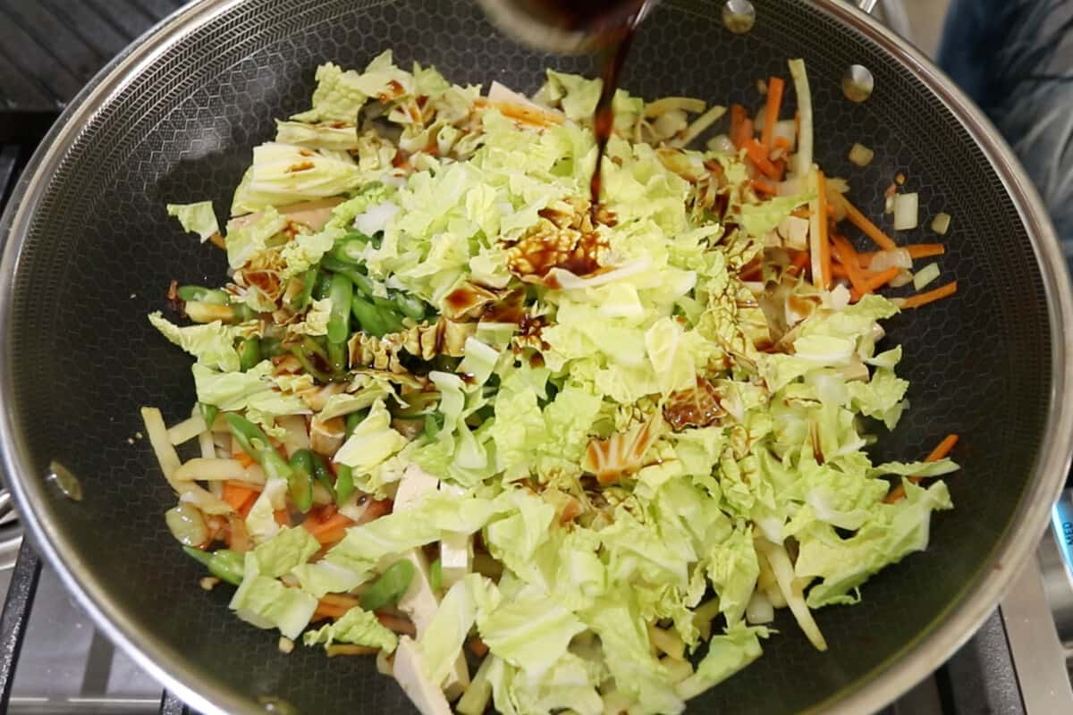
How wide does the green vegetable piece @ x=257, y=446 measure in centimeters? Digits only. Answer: 0.8
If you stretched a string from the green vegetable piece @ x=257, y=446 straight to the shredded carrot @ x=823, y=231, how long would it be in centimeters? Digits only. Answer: 19.4
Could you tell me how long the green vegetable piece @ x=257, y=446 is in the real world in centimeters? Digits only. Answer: 2.8
